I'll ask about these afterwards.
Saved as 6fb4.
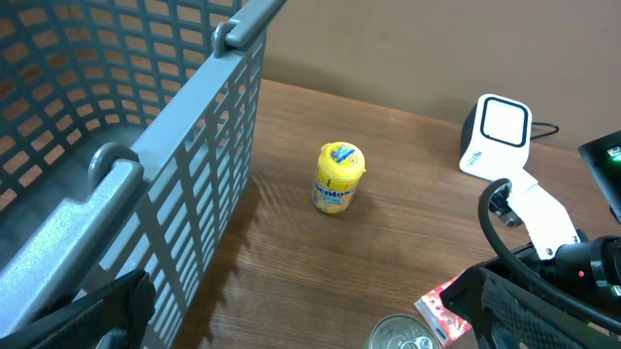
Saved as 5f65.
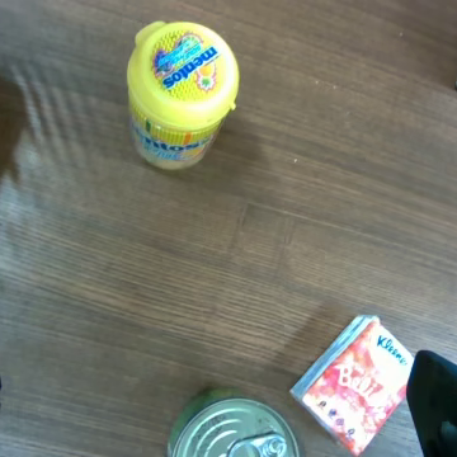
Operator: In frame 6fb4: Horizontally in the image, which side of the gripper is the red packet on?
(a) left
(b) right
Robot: b
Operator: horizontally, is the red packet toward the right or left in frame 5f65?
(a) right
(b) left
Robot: a
